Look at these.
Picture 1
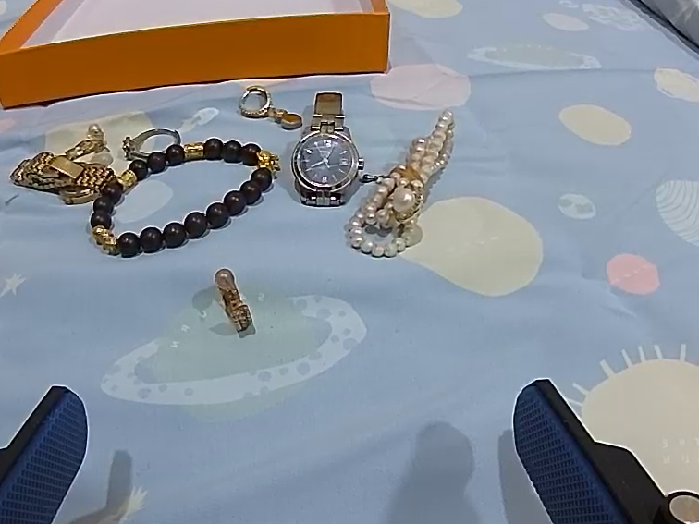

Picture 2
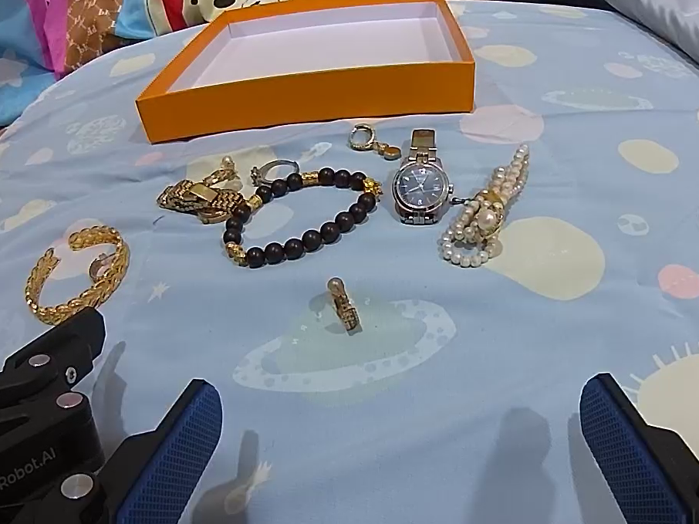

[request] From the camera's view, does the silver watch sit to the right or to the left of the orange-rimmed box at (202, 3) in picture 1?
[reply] right
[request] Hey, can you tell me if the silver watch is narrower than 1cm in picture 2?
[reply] no
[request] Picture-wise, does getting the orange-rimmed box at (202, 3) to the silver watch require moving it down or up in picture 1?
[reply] down
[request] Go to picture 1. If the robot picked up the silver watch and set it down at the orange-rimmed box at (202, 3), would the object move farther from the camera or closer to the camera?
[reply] farther
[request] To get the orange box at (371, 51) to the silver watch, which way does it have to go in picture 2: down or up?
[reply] down
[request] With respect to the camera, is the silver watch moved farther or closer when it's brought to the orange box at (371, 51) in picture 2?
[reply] farther
